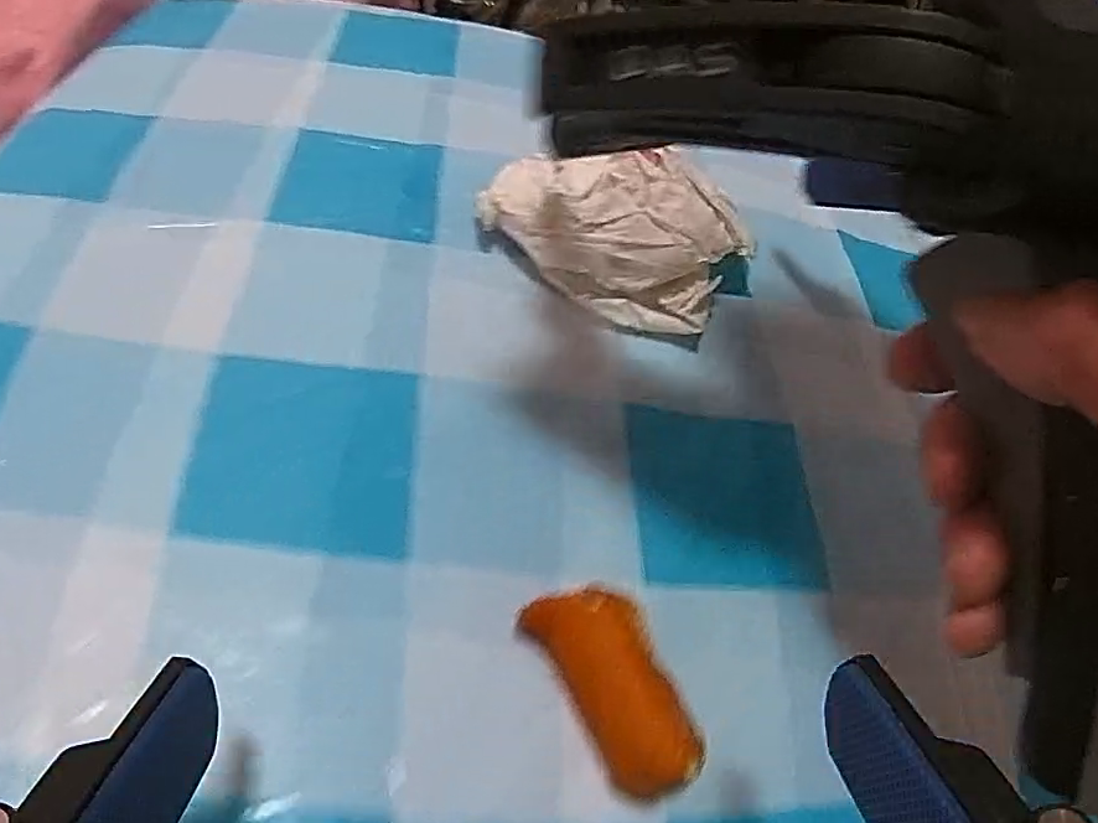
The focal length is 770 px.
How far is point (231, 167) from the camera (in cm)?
23.4
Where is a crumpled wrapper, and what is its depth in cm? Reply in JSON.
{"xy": [615, 241], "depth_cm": 22.0}
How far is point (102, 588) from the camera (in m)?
0.145
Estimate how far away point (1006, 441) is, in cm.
11.8
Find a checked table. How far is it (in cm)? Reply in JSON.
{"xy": [300, 453], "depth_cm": 17.8}
